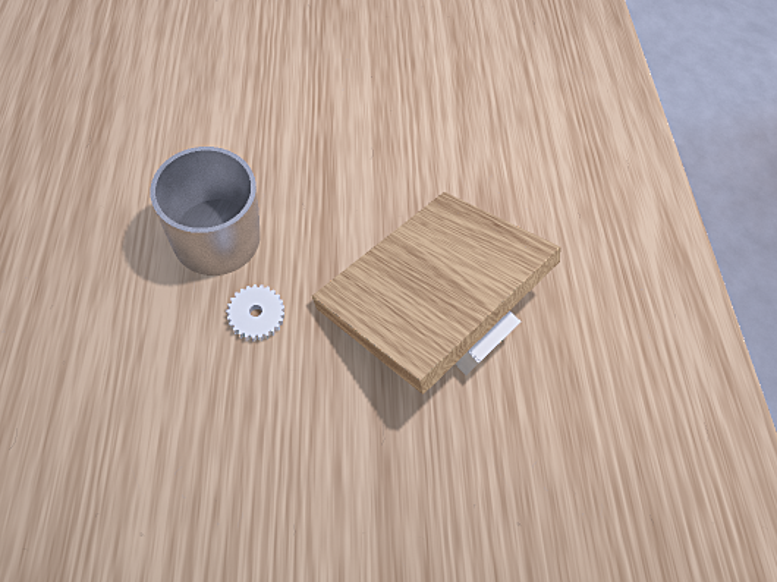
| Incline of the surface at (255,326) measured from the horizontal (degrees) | 1° |
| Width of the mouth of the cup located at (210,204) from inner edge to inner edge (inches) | 2.6 inches |
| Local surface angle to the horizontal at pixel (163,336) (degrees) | 0° |
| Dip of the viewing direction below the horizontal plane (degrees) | 65° |
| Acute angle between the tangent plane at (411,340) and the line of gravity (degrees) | 64° |
